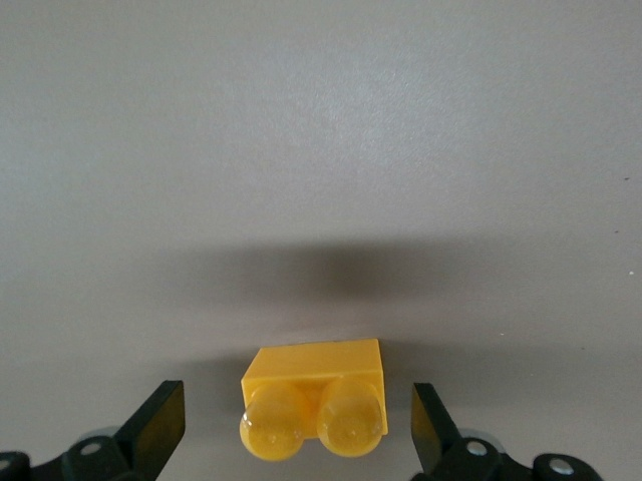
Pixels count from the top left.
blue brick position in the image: Can't see any blue brick.
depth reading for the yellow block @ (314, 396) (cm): 17.1
